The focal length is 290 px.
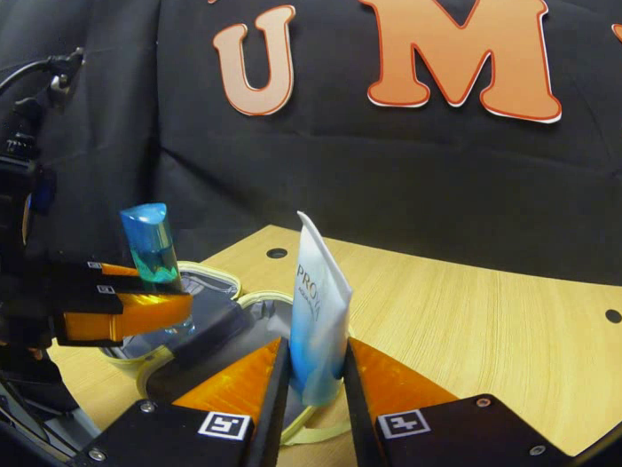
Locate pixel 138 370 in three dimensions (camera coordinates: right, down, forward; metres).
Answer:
(-0.206, 0.192, 0.259)

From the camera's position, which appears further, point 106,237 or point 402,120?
point 106,237

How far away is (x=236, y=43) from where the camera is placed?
1.786 ft

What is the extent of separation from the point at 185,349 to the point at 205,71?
774 mm

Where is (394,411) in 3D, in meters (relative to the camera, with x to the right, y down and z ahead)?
(0.028, 0.069, 0.075)

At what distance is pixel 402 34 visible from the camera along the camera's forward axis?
0.360 m

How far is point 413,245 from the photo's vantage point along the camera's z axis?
0.614 meters

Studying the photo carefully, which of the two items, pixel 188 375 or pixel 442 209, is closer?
pixel 188 375

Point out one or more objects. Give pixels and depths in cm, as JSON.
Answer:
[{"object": "suitcase", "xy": [236, 323], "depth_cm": 41.5}, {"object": "white-to-blue tube", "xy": [318, 313], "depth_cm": 10.8}]

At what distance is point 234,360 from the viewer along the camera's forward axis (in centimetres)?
36.9

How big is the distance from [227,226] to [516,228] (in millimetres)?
815

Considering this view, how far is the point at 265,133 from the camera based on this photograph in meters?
0.645

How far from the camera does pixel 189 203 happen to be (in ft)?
3.096

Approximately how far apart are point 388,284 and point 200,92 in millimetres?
764

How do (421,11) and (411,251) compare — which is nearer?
(421,11)

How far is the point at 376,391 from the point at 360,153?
52.9cm

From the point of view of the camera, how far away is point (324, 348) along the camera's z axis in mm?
110

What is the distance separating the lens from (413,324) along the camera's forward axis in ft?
1.467
